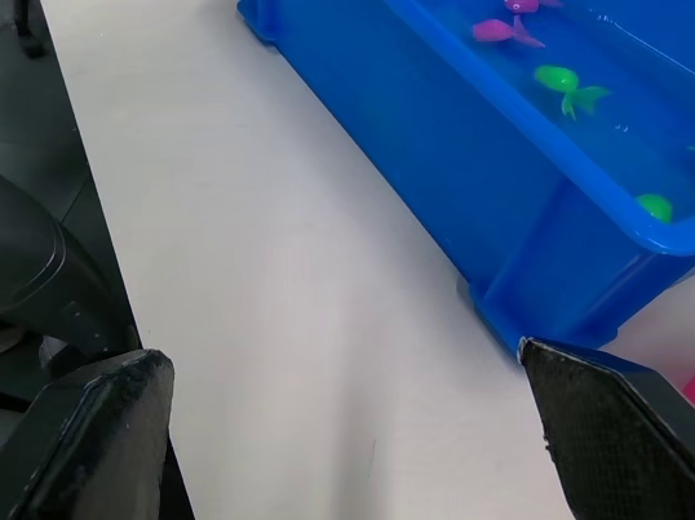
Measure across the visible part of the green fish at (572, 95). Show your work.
Actual size ≈ 3.9 cm
Endpoints: (535, 76), (594, 106)
Size in pixels = sqrt((594 - 535)^2 + (106 - 76)^2) = 66 px
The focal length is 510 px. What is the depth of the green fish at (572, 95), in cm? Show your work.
Distance from the camera = focal length * actual size / size in pixels = 510 * 3.9 / 66 = 30.1 cm
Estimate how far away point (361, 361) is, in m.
0.216
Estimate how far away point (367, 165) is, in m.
0.280
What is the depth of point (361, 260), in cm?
24.5
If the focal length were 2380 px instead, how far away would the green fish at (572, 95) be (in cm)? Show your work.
Distance from the camera = focal length * actual size / size in pixels = 2380 * 3.9 / 66 = 140.6 cm
